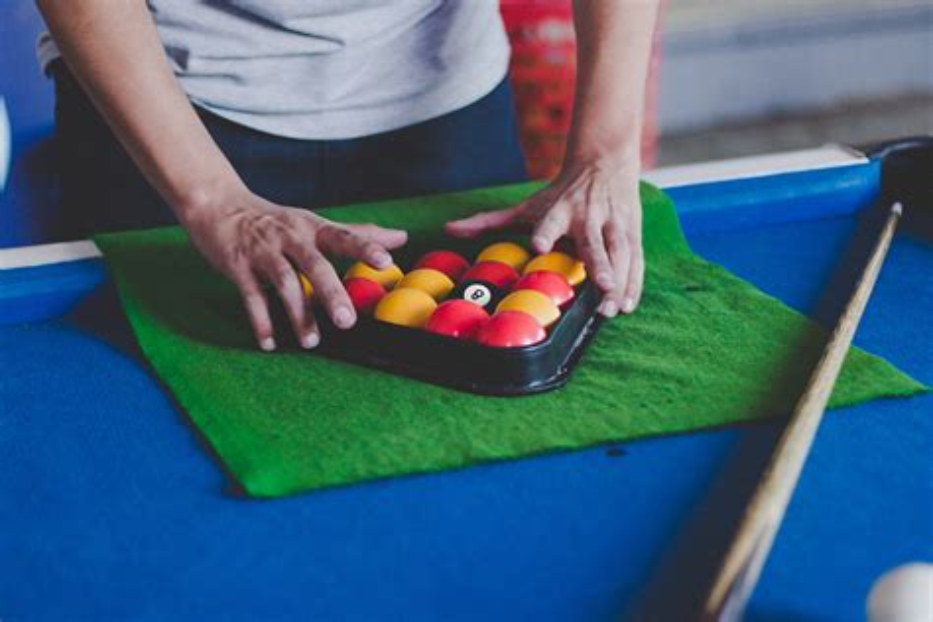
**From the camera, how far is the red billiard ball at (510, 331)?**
I'd estimate 1.462 meters.

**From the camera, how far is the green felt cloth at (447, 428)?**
I'd estimate 1.387 meters.

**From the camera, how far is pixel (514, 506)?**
I'd estimate 1.300 meters.

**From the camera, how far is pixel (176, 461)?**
I'd estimate 1.371 meters.

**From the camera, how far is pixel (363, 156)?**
I'd estimate 1.937 meters.

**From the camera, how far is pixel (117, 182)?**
I'd estimate 1.883 meters.

